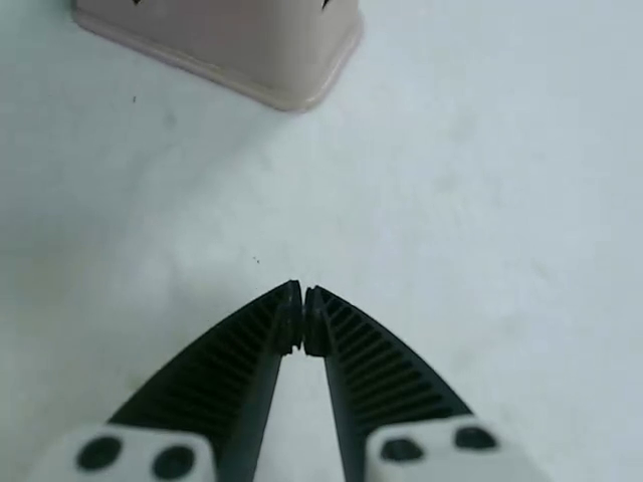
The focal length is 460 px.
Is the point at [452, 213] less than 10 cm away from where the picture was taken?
No.
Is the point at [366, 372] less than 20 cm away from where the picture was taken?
Yes.
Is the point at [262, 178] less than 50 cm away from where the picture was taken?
Yes.
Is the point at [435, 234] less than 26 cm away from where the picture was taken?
Yes.
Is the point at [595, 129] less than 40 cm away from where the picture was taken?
Yes.
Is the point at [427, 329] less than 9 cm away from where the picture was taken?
No.
